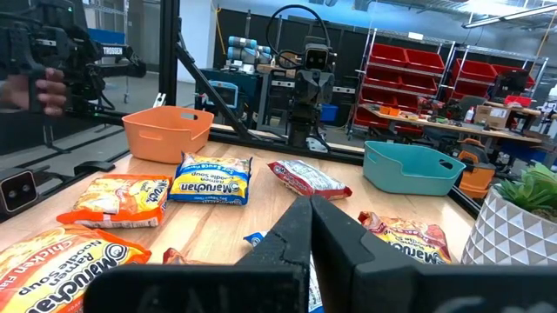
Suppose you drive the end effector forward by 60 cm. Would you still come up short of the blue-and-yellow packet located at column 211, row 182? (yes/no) no
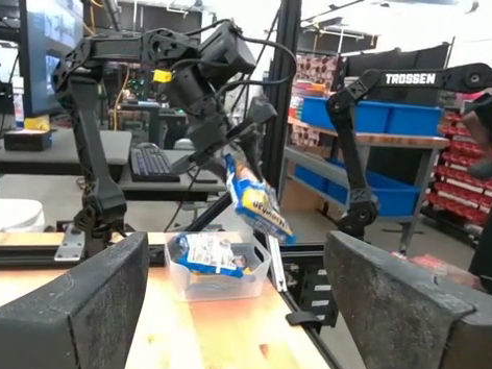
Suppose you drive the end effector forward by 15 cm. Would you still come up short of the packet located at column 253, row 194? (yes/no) yes
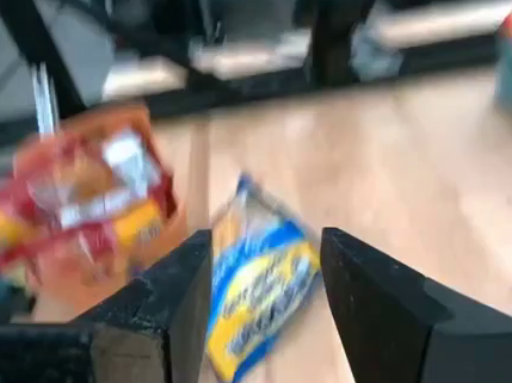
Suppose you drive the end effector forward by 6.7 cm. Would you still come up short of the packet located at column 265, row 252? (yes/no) yes
